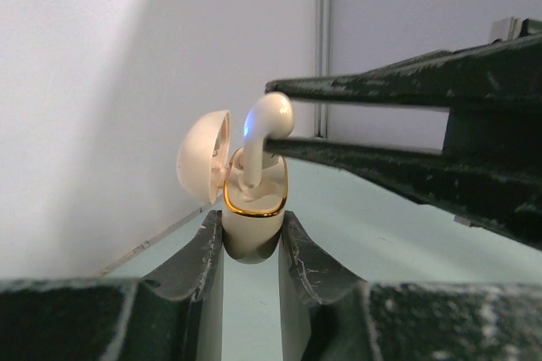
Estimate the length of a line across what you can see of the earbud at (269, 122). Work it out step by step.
Actual size ≈ 2.6 cm
Opposite edges: (243, 166), (286, 96)
Size in pixels = √((286 - 243)² + (166 - 96)²) = 82 px
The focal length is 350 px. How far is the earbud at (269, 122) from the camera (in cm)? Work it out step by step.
Depth = focal length × actual size / size in pixels = 350 × 2.6 / 82 = 11.1 cm
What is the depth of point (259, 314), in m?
0.473
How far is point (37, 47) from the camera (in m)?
0.424
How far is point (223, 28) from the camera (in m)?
0.620
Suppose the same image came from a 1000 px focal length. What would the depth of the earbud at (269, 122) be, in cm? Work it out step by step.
Depth = focal length × actual size / size in pixels = 1000 × 2.6 / 82 = 31.7 cm
